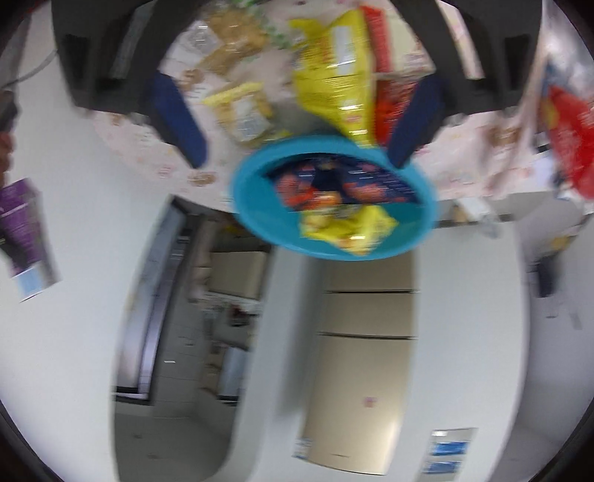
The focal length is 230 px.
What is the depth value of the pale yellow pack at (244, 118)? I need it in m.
0.27 m.
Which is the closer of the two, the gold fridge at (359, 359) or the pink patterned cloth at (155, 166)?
The closer one is the pink patterned cloth.
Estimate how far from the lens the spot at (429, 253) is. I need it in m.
The depth is 1.58 m.
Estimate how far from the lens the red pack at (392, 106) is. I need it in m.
0.20 m, roughly.
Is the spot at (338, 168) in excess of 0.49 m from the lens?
no
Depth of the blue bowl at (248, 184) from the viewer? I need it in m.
0.35 m or so.
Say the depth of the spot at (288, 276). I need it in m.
Depth: 1.57 m.
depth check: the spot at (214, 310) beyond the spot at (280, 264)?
yes
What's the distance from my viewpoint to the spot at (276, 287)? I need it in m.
I'd estimate 1.57 m.
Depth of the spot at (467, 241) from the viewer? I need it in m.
The spot at (467, 241) sits about 1.45 m away.
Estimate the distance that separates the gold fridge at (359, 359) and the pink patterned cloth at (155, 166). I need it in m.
The distance is about 1.20 m.
